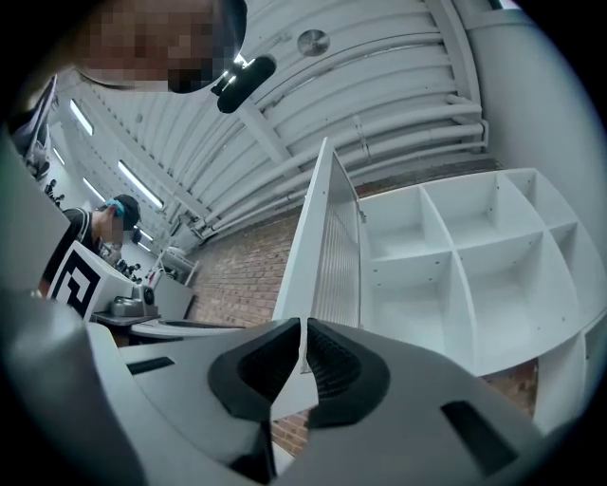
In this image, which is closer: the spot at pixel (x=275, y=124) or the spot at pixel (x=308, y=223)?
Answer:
spot at pixel (x=308, y=223)
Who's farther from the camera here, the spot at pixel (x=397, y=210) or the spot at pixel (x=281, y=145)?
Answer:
spot at pixel (x=281, y=145)
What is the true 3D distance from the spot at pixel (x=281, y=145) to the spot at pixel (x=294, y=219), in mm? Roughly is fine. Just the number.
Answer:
794
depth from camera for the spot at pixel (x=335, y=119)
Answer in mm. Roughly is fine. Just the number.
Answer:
1070
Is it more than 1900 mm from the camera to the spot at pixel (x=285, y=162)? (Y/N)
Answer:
N
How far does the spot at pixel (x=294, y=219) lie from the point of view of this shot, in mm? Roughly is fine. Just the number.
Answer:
1403
